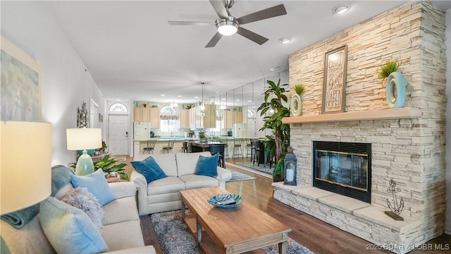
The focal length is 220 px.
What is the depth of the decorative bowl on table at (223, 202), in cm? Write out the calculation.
Opposite edges: (208, 201), (242, 199)
True size ≈ 38.8 cm
Size in the image = √((242 - 208)² + (201 - 199)²) = 34 px
Distance = focal length · true size / size in the image = 220 · 38.8 / 34 = 251.1 cm
